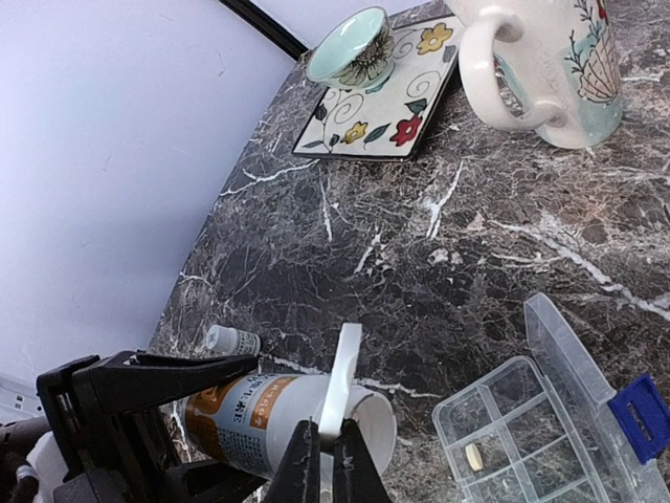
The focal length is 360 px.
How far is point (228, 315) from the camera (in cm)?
42.6
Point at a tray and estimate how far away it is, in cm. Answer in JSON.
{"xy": [378, 123], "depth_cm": 35.5}
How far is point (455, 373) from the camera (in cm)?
20.2
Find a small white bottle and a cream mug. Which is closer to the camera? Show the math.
Small white bottle: pixel (228, 341), depth ≈ 32.9 cm
Cream mug: pixel (550, 47), depth ≈ 13.3 cm
Comparison: 13.3 < 32.9
Answer: cream mug
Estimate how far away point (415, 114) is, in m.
0.314
